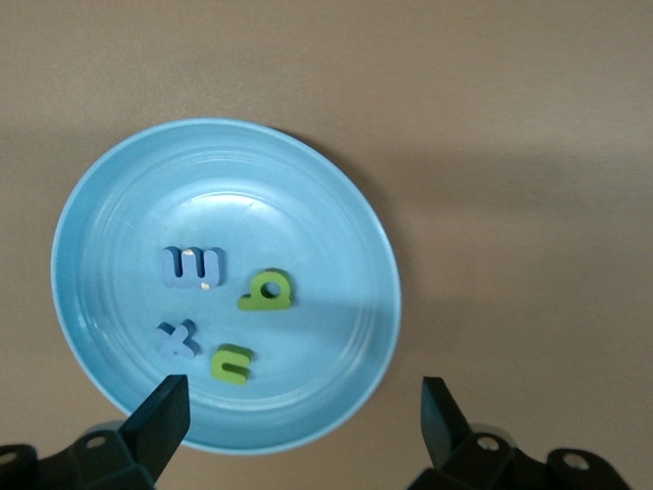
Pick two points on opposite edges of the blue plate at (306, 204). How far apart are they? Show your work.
Real size ~ 19.8 cm
Edge pixels: (66, 202), (386, 367)
Size in the image = sqrt((386 - 66)**2 + (367 - 202)**2) = 360 px
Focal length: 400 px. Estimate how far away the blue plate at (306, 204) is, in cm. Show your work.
Distance from the camera = focal length * real size / size in the image = 400 * 19.8 / 360 = 22.0 cm
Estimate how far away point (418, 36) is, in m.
0.21
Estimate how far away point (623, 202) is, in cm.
22.0
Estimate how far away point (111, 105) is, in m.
0.23
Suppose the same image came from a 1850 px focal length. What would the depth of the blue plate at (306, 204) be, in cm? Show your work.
Distance from the camera = focal length * real size / size in the image = 1850 * 19.8 / 360 = 101.8 cm
